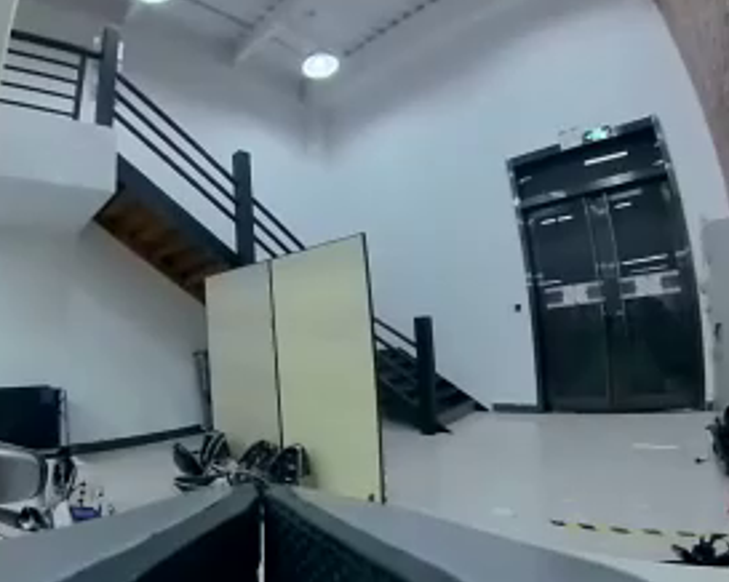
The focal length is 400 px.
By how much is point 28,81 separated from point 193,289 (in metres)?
3.04

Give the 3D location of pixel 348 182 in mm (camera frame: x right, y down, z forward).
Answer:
(-235, -1821, 6686)

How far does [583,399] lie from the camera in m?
4.75

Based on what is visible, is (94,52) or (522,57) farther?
(522,57)

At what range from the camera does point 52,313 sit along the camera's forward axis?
3.41 m

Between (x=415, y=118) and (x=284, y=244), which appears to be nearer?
(x=284, y=244)

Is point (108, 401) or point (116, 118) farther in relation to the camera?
point (108, 401)

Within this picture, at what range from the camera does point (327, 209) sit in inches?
266.31

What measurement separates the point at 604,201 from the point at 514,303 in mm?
1671

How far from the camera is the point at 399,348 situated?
17.954 feet

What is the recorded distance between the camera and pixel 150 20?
4532 mm

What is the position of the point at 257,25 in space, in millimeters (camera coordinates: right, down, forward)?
(-1485, -4176, 5439)

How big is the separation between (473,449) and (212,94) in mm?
5639

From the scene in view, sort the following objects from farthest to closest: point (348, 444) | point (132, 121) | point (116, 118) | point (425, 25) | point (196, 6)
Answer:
1. point (425, 25)
2. point (196, 6)
3. point (132, 121)
4. point (116, 118)
5. point (348, 444)

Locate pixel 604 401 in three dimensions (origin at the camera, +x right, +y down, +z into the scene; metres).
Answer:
(2.912, 1.289, 4.606)

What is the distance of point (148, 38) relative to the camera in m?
4.47

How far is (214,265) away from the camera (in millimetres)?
4126

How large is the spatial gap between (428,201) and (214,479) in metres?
4.70

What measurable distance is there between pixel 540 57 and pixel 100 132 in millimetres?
5467

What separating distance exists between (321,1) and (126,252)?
15.156ft

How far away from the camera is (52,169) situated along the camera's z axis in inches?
97.06

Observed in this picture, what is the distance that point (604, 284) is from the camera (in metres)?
4.71

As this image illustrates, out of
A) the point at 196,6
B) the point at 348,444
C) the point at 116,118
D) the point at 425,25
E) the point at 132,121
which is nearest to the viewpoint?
the point at 348,444
